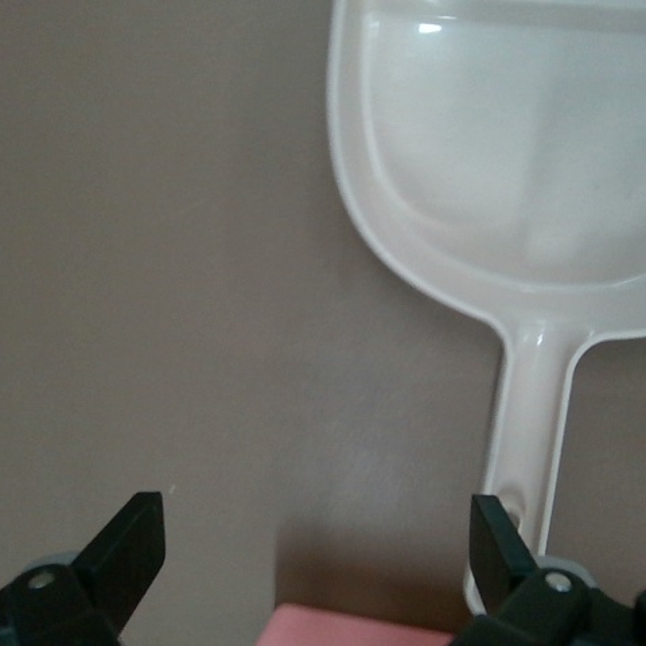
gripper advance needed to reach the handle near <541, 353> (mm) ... 77
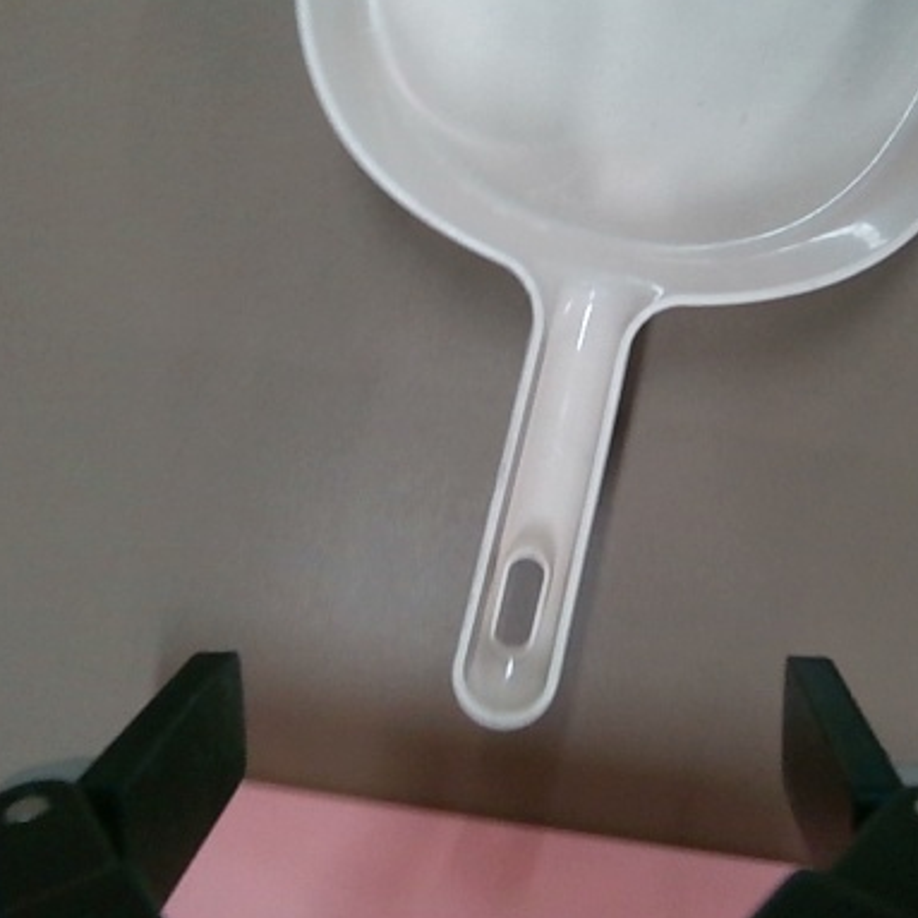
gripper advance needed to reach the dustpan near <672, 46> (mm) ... 168
